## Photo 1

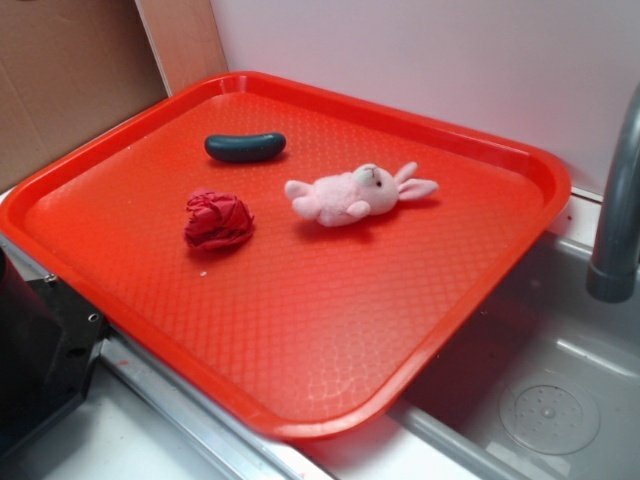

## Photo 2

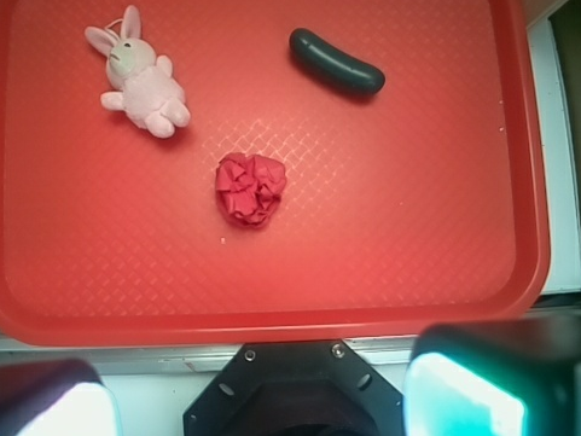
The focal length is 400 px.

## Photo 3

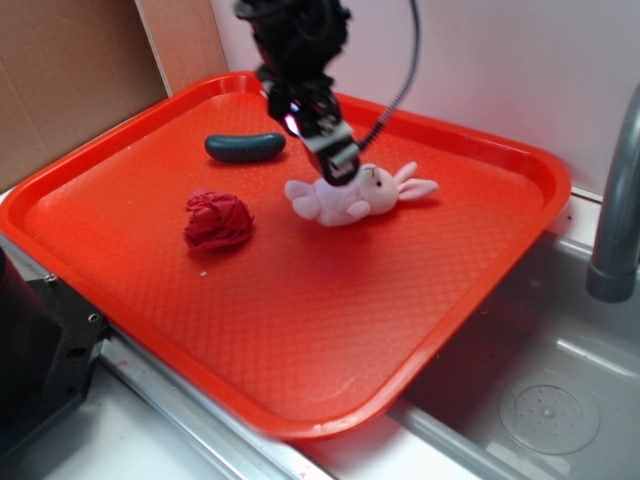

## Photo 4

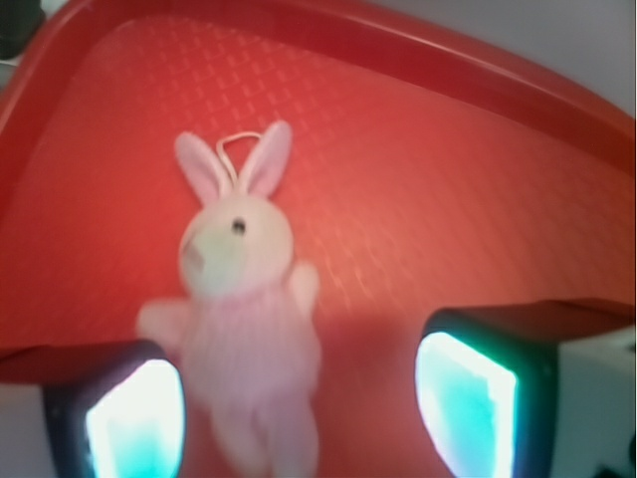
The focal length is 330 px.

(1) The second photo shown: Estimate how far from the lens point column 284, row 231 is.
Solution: 28.1cm.
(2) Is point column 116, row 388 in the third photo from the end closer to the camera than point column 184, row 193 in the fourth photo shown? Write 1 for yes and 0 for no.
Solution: 0
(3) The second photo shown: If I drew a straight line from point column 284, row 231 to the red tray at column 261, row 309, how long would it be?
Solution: 5.7cm.
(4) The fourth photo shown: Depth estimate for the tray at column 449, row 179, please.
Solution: 12.4cm.
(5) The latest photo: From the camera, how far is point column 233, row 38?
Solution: 13.4cm.
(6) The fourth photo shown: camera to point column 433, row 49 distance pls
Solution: 12.0cm.
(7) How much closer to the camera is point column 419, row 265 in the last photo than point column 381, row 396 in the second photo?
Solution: 13.6cm.
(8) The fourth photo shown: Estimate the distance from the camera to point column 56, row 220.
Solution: 12.1cm.
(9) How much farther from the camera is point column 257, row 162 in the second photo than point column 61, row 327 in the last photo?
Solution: 13.7cm.
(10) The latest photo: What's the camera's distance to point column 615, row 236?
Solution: 12.1cm.
